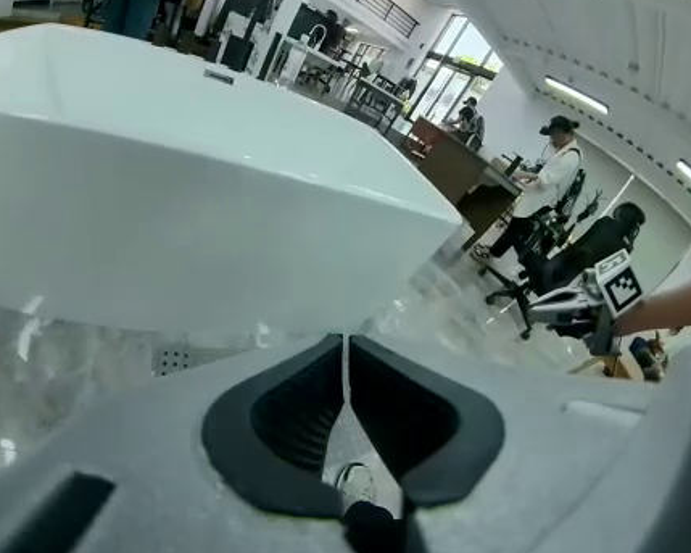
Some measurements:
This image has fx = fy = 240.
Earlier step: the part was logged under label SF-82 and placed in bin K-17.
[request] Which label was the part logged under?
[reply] SF-82
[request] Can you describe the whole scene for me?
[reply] A black-fingered gripper is in the foreground, facing a large glossy white object with angled sides. Behind it is a bright indoor space with desks, office chairs, people and tall windows. The floor is shiny and light-coloured.
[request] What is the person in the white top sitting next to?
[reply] The person in the white top is sitting next to a brown desk.
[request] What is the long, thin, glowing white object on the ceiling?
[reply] A ceiling light.
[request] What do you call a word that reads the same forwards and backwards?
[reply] A palindrome.
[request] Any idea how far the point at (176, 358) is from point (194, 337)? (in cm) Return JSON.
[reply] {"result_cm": 8}
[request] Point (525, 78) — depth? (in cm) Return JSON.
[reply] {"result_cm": 328}
